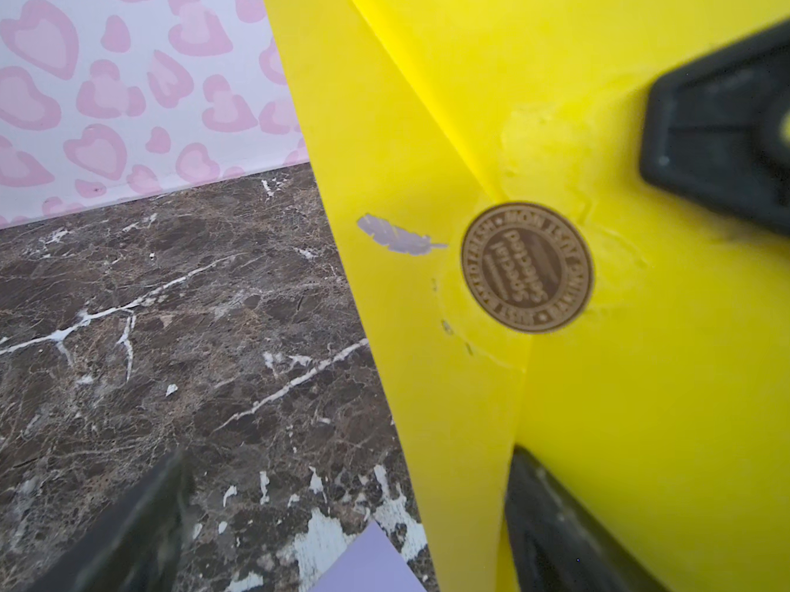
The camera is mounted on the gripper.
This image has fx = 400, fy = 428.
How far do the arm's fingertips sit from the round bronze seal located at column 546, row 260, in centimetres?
6.6
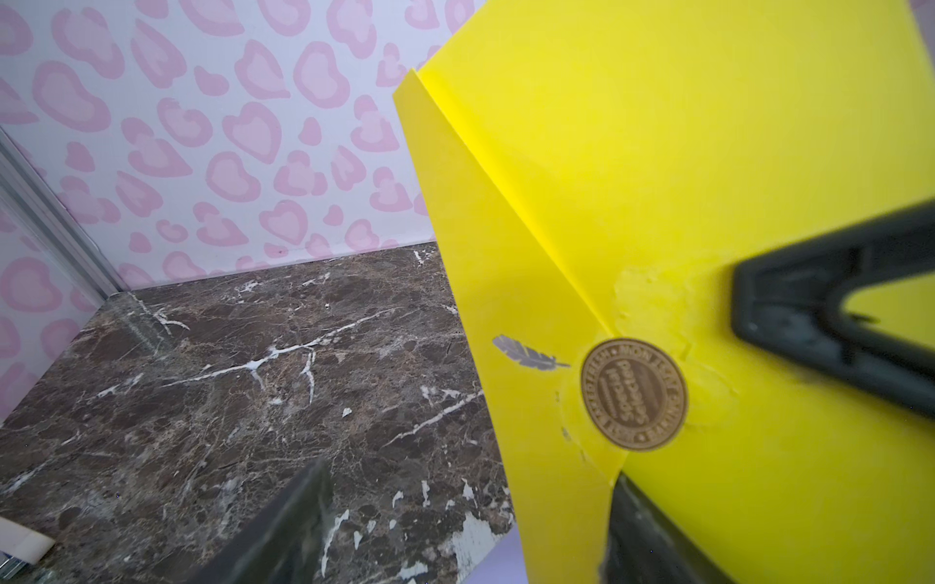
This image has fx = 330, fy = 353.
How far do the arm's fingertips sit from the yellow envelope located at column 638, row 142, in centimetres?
9.2
